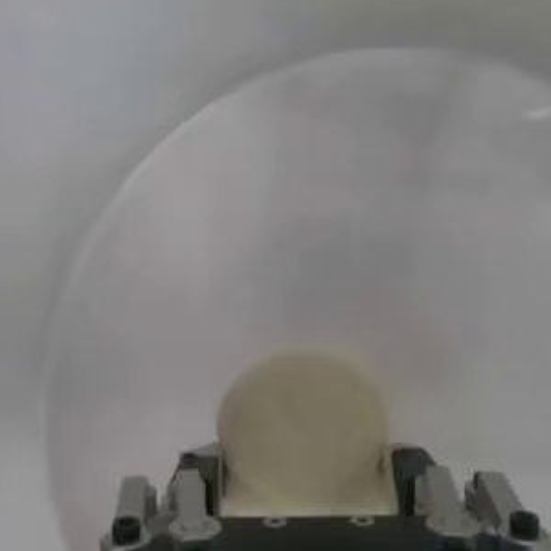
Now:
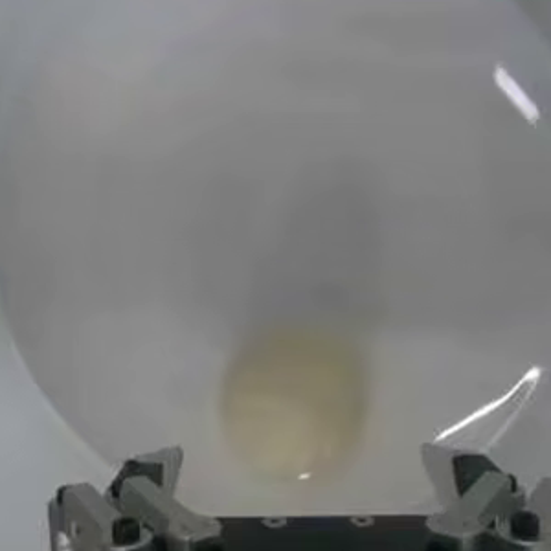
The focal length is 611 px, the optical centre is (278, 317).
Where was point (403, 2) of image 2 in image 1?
[502, 157]
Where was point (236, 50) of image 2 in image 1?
[315, 216]
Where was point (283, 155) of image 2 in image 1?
[368, 328]
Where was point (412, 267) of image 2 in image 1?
[515, 445]
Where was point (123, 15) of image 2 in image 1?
[192, 188]
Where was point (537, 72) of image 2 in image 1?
out of view
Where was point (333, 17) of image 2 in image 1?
[423, 175]
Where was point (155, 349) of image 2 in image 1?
hidden
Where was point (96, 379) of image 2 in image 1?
out of view
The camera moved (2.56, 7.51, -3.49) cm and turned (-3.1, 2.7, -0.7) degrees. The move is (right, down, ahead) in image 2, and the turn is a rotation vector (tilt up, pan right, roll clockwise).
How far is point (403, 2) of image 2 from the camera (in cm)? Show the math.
In image 1: (502, 157)
Lens distortion: small
Without the rotation = (502, 157) rotated by (3.1, -2.7, 0.7) degrees = (475, 127)
Disparity in y = 127 - 2 = 125 px
Pixels from centre = 127 - 317 = -190 px
Depth = (focal length × move down - pixels from centre × move ahead) / disparity = (611 × 7.51 - (-190) × (-3.49)) / 125 = (4588.61 - 663.1) / 125 = 3925.51 / 125 = 31.4 cm
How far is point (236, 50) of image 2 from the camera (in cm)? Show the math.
In image 1: (315, 216)
Lens distortion: small
Without the rotation = (315, 216) rotated by (3.1, -2.7, 0.7) degrees = (288, 182)
Disparity in y = 182 - 50 = 132 px
Pixels from centre = 182 - 317 = -135 px
Depth = (focal length × move down - pixels from centre × move ahead) / disparity = (611 × 7.51 - (-135) × (-3.49)) / 132 = (4588.61 - 471.15) / 132 = 4117.46 / 132 = 31.2 cm
